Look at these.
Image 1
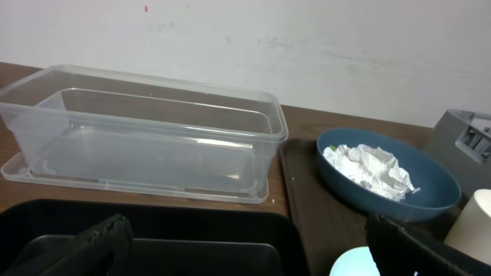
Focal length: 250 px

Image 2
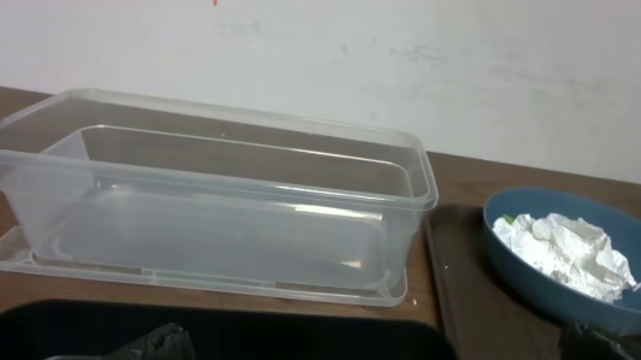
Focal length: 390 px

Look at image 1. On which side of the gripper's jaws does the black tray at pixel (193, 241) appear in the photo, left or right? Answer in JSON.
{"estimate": "left"}
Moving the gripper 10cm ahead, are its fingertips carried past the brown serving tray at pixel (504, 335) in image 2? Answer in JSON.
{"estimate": false}
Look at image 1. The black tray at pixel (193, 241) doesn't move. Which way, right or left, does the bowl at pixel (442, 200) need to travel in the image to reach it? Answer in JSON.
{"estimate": "left"}
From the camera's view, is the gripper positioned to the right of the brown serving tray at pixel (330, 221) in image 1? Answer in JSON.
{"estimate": false}
